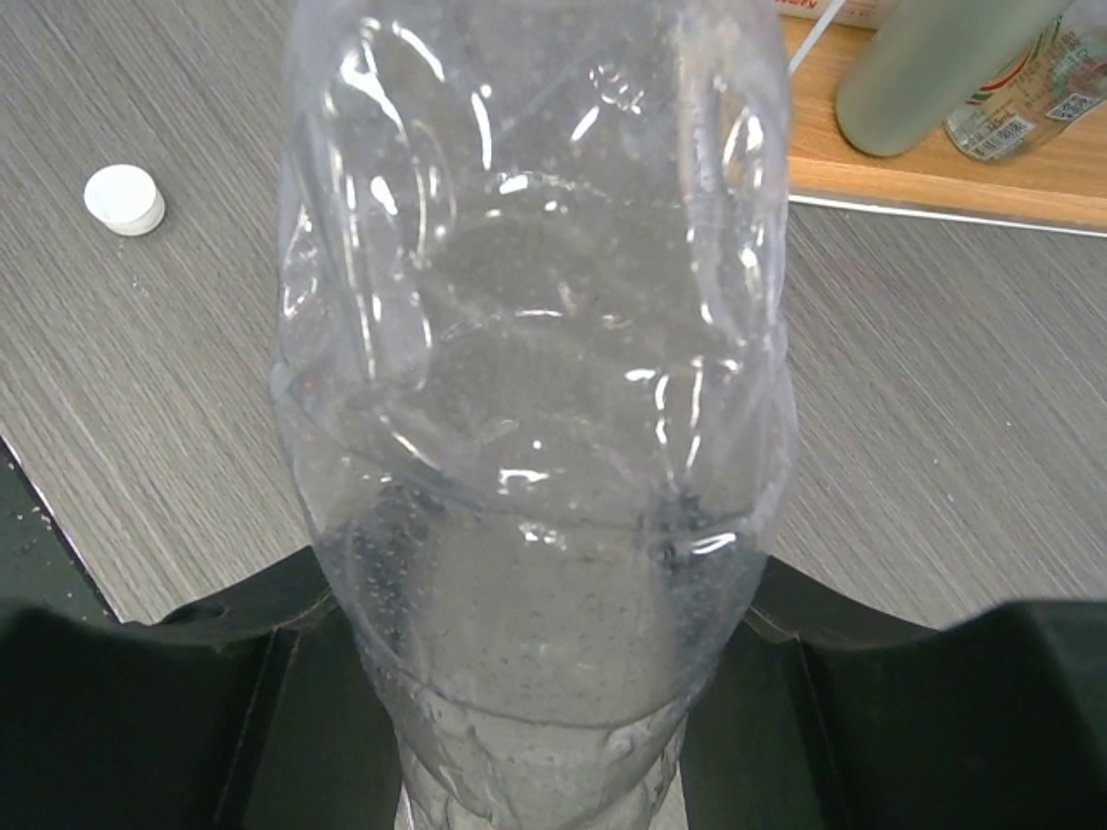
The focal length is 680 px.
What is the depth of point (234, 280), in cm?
33.1
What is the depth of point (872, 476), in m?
0.370
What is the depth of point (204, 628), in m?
0.069
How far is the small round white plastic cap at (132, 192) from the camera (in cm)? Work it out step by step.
Actual span ~ 3.1 cm
Opposite edges: (102, 223), (149, 176)
Apparent span = sqrt((149 - 102)**2 + (223 - 176)**2) = 66 px
Depth = focal length * actual span / apparent span = 680 * 3.1 / 66 = 31.9 cm
